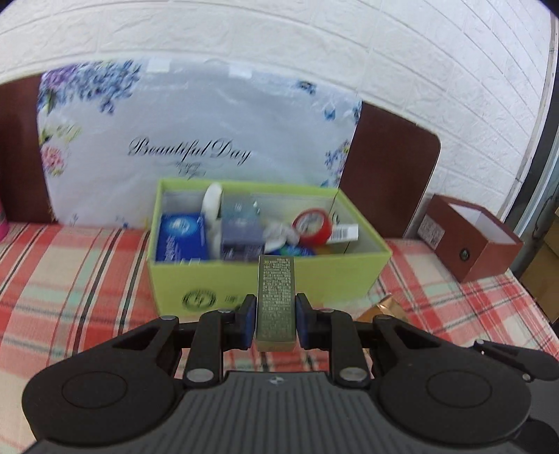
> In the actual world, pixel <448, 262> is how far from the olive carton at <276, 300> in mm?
Looks like 482mm.
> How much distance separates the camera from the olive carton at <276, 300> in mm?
It's roughly 142mm from the lens.
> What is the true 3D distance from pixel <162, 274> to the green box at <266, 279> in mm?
It comes to 118mm.
